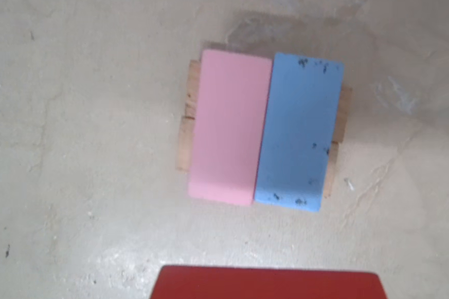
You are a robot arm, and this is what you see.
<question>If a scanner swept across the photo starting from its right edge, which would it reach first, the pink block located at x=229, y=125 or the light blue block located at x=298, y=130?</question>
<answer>the light blue block</answer>
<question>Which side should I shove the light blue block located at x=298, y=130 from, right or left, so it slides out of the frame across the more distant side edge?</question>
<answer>right</answer>
